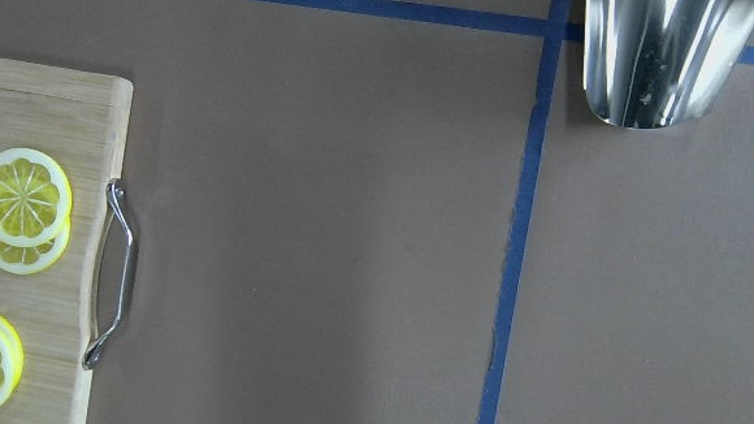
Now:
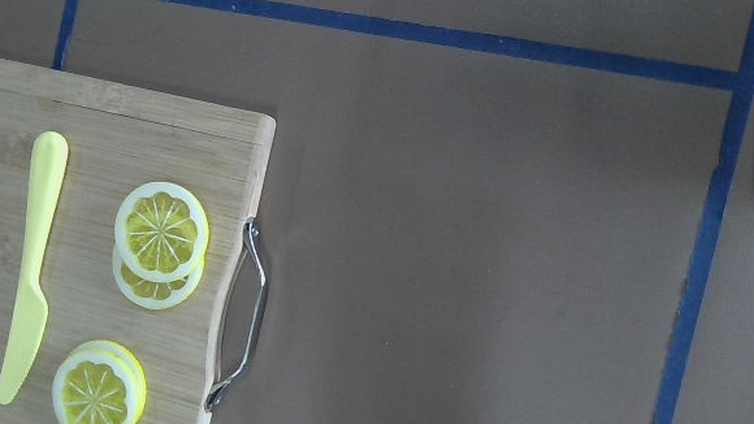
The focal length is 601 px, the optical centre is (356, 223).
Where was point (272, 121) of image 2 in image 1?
[127, 83]
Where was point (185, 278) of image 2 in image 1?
[51, 241]
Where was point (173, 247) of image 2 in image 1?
[37, 212]
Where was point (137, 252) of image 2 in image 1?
[1, 219]
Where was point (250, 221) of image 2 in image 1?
[112, 182]
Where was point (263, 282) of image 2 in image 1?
[130, 240]
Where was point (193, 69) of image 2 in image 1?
[46, 36]
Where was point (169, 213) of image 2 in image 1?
[30, 179]
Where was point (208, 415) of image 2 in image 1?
[88, 372]
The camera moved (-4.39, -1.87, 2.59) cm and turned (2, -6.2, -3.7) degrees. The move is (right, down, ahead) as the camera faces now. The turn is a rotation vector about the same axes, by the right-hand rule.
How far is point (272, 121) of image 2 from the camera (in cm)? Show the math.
In image 1: (127, 83)
Lens distortion: small
Corrected for the turn = (127, 83) rotated by (-2, 6.2, 3.7) degrees = (209, 97)
Shift in x = 209 − 272 = -63 px
Pixels from centre = 209 − 356 = -147 px
Depth = (focal length × move right − pixels from centre × move ahead) / shift = (601 × (-4.39) − (-147) × 2.59) / (-63) = (-2638.39 − (-380.73)) / (-63) = -2257.66 / (-63) = 35.8 cm
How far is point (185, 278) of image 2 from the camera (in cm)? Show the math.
In image 1: (51, 241)
Lens distortion: small
Corrected for the turn = (51, 241) rotated by (-2, 6.2, 3.7) degrees = (127, 244)
Shift in x = 127 − 185 = -58 px
Pixels from centre = 127 − 356 = -229 px
Depth = (focal length × move right − pixels from centre × move ahead) / shift = (601 × (-4.39) − (-229) × 2.59) / (-58) = (-2638.39 − (-593.11)) / (-58) = -2045.28 / (-58) = 35.3 cm
